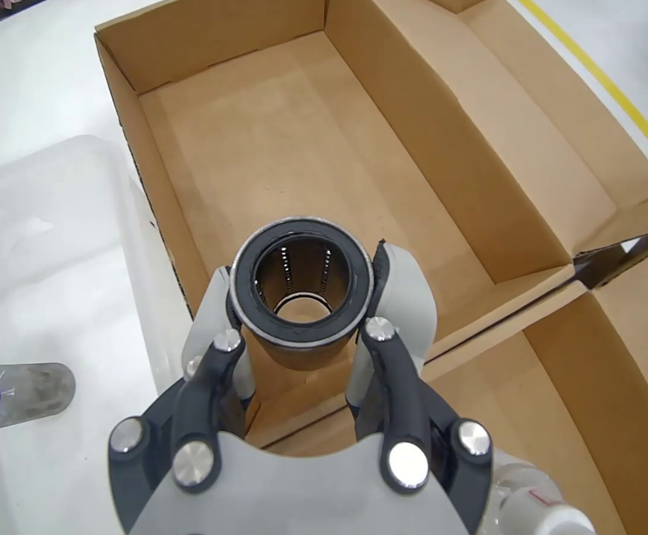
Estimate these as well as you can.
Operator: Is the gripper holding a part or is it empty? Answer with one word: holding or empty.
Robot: Holding
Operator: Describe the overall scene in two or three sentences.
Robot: A two-fingered robot gripper holds a hollow cylindrical part with a black ring at its top above an open, empty cardboard box. More open cardboard compartments are to the right, with clear plastic items in the lower right one. On the left, a translucent plastic tray and a clear cylindrical object rest on a white surface.
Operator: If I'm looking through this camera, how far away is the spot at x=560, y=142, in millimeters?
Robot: The spot at x=560, y=142 sits about 249 millimeters away.
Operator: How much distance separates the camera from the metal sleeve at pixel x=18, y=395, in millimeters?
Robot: The metal sleeve at pixel x=18, y=395 sits about 149 millimeters away.
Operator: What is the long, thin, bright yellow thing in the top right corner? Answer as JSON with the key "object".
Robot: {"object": "yellow line"}
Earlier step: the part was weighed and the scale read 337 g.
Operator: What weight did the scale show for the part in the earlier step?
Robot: 337 g
